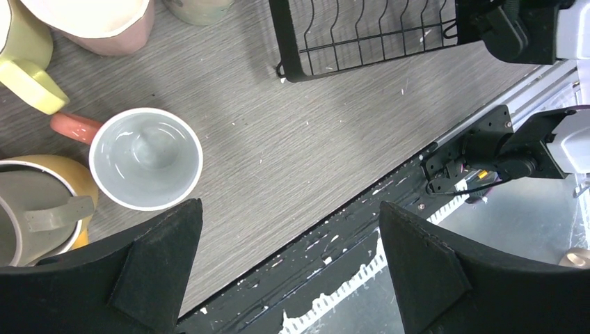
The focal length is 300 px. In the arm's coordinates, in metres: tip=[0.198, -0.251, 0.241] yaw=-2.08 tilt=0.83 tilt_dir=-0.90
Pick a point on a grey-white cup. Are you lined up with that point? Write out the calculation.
Grey-white cup: at (42, 212)
Going straight down, the gripper lands at: (219, 163)
Error right in the image: about -0.129 m
Error up in the image: about -0.013 m
Image right, in the arm's axes = (cos(yaw), sin(yaw)) = (cos(-2.08), sin(-2.08)) = (-0.487, -0.873)
Image up, in the arm's axes = (-sin(yaw), cos(yaw)) = (0.873, -0.487)
Move = error right * image right + error up * image up = -0.129 * (-0.487, -0.873) + (-0.013) * (0.873, -0.487) = (0.051, 0.119) m
Goal = tip + move = (0.198, -0.251) + (0.051, 0.119) = (0.249, -0.132) m
Distance to move = sqrt(0.051^2 + 0.119^2) = 0.129 m
Lined up (within 0.02 m)? 0.129 >= 0.02, so no
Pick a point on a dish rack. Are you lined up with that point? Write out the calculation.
Dish rack: at (400, 26)
Going straight down, the gripper lands at: (219, 163)
Error right in the image: about 0.251 m
Error up in the image: about 0.186 m
Image right, in the arm's axes = (cos(yaw), sin(yaw)) = (cos(-2.08), sin(-2.08)) = (-0.487, -0.873)
Image up, in the arm's axes = (-sin(yaw), cos(yaw)) = (0.873, -0.487)
Move = error right * image right + error up * image up = 0.251 * (-0.487, -0.873) + 0.186 * (0.873, -0.487) = (0.040, -0.310) m
Goal = tip + move = (0.198, -0.251) + (0.040, -0.310) = (0.238, -0.561) m
Distance to move = sqrt(0.040^2 + (-0.310)^2) = 0.313 m
Lined up (within 0.02 m)? 0.313 >= 0.02, so no
